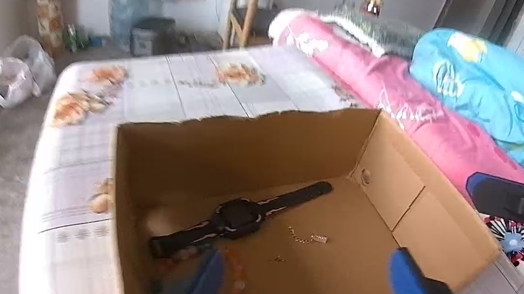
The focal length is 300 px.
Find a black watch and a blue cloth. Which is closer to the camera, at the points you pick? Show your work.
Black watch: at (240, 218), depth ≈ 30.1 cm
Blue cloth: at (497, 92), depth ≈ 62.0 cm
Comparison: 30.1 < 62.0
Closer: black watch
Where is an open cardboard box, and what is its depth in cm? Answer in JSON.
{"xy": [400, 165], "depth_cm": 33.2}
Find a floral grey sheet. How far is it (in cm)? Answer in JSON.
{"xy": [206, 82], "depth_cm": 51.3}
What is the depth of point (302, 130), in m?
0.317
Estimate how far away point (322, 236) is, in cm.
32.8
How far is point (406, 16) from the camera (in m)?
2.394
